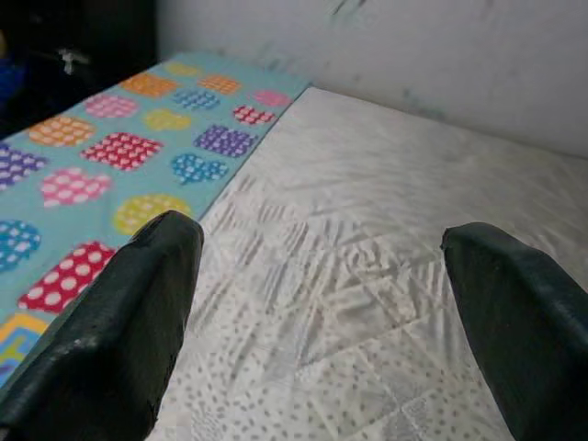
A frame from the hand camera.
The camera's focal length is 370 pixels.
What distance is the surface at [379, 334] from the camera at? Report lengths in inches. About 21.6in.
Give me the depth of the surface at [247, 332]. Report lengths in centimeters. About 51.6cm.
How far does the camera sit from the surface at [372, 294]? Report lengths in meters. About 0.610m.
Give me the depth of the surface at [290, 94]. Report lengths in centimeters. About 123.9cm.
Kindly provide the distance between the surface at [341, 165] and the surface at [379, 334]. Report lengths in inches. About 19.1in.
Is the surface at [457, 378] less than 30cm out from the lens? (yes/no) No.
